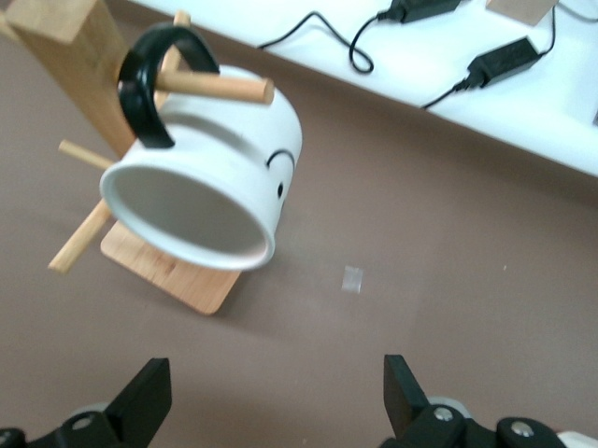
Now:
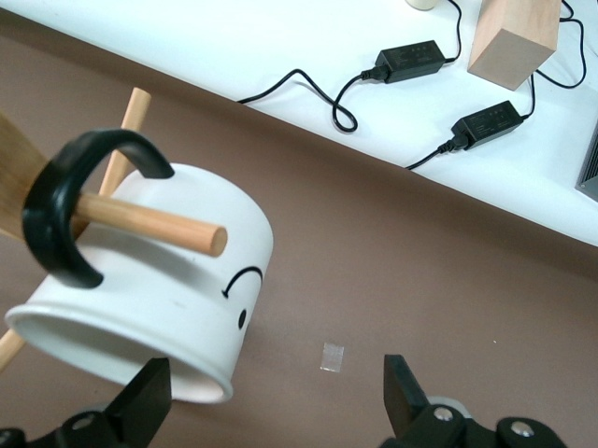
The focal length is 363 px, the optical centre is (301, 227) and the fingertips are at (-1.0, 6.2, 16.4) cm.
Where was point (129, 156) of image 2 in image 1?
[183, 52]
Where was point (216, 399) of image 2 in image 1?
[259, 261]
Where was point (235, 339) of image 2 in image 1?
[276, 205]
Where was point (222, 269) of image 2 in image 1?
[264, 145]
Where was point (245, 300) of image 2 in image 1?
[282, 174]
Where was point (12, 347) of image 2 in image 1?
[93, 227]
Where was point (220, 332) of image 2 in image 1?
[265, 192]
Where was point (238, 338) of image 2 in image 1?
[278, 206]
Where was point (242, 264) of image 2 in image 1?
[279, 146]
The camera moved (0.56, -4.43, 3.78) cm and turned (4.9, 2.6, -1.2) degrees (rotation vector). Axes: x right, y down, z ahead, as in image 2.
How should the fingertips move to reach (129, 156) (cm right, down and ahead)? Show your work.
Same point in image 1: (183, 52)
Lens distortion: small
Corrected for the turn = (183, 52) rotated by (-4.9, -2.6, 1.2) degrees = (173, 84)
Disparity in y = 84 - 156 = -72 px
Pixels from centre = 84 - 227 = -143 px
Depth = (focal length * move down - pixels from centre * move ahead) / disparity = (363 * (-4.43) - (-143) * 3.78) / (-72) = (-1608.09 - (-540.54)) / (-72) = -1067.55 / (-72) = 14.8 cm
Right of the camera = (x - centre x) * depth / focal length = (129 - 301) * 14.8 / 363 = -7.0 cm
Down from the camera = (y - centre y) * depth / focal length = (156 - 227) * 14.8 / 363 = -2.9 cm
Offset = (right, down, depth) - fingertips = (-7.0, -2.9, 14.8) - (-1.0, 6.2, 16.4) = (-6.0, -9.1, -1.6) cm
Would closing now pinch that exact spot? no
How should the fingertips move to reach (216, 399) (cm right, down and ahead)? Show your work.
Same point in image 1: (259, 261)
Lens distortion: small
Corrected for the turn = (259, 261) rotated by (-4.9, -2.6, 1.2) degrees = (241, 292)
Disparity in y = 292 - 399 = -107 px
Pixels from centre = 292 - 227 = 65 px
Depth = (focal length * move down - pixels from centre * move ahead) / disparity = (363 * (-4.43) - 65 * 3.78) / (-107) = (-1608.09 - 245.7) / (-107) = -1853.79 / (-107) = 17.3 cm
Right of the camera = (x - centre x) * depth / focal length = (216 - 301) * 17.3 / 363 = -4.1 cm
Down from the camera = (y - centre y) * depth / focal length = (399 - 227) * 17.3 / 363 = 8.2 cm
Offset = (right, down, depth) - fingertips = (-4.1, 8.2, 17.3) - (-1.0, 6.2, 16.4) = (-3.1, 2.0, 0.9) cm
Would closing now pinch that exact spot? no
